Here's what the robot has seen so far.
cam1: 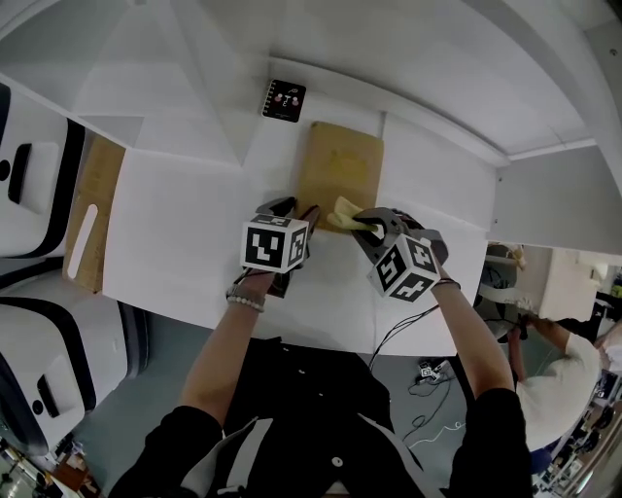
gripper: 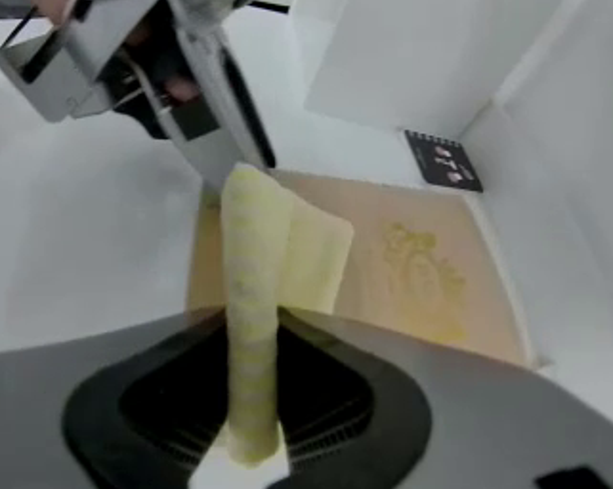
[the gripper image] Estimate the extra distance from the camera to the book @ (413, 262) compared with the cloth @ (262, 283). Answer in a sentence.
Relative to the camera, the book @ (413, 262) is deeper than the cloth @ (262, 283) by 96 mm.
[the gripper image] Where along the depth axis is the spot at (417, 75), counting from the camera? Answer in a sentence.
The estimated depth of the spot at (417, 75) from the camera is 268 mm.
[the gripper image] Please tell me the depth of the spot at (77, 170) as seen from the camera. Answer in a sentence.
The estimated depth of the spot at (77, 170) from the camera is 181 mm.
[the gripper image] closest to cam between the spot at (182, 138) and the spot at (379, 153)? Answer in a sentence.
Looking at the spot at (182, 138) and the spot at (379, 153), what sits nearer the lens is the spot at (182, 138).
